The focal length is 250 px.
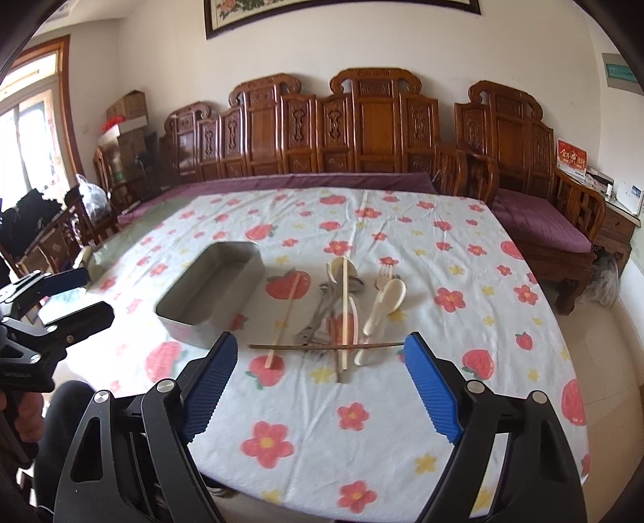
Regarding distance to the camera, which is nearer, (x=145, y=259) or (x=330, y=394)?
(x=330, y=394)

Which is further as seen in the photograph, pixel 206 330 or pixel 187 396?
pixel 206 330

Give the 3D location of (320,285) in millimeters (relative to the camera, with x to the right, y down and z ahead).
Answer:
(-1, 24, 411)

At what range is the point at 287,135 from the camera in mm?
1338

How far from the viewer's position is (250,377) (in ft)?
0.94

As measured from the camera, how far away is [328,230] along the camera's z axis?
56.6 centimetres

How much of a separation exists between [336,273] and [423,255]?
0.631 feet

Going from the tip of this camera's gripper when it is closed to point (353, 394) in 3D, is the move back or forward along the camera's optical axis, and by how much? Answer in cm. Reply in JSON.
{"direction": "forward", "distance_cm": 13.2}

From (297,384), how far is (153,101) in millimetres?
2441

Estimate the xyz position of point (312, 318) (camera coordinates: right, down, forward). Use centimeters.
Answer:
(-1.1, 6.9, 36.1)

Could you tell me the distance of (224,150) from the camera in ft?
4.87

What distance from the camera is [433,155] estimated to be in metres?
1.16

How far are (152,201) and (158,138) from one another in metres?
0.73

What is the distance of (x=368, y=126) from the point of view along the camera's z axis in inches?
47.19

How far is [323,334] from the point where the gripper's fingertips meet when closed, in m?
0.21

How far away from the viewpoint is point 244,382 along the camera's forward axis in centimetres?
28.3

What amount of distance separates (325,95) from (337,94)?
94mm

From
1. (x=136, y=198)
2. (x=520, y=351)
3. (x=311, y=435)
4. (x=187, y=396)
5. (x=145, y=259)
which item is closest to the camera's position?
(x=187, y=396)

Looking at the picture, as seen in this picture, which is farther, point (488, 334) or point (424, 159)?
point (424, 159)

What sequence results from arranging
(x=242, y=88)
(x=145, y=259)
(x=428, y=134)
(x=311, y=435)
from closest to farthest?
(x=311, y=435) → (x=145, y=259) → (x=428, y=134) → (x=242, y=88)

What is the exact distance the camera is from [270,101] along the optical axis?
1.26 meters

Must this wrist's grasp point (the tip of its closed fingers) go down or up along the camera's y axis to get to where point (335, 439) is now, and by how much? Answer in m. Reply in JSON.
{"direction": "down", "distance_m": 0.141}

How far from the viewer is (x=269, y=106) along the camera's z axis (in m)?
1.28

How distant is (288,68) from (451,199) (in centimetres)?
128.5

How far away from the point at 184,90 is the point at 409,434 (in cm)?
226.2

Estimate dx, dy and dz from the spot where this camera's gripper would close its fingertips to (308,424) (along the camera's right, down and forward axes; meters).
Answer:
(-0.015, 0.131, 0.106)

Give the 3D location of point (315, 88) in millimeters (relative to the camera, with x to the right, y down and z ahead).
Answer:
(-29, -1103, 1200)
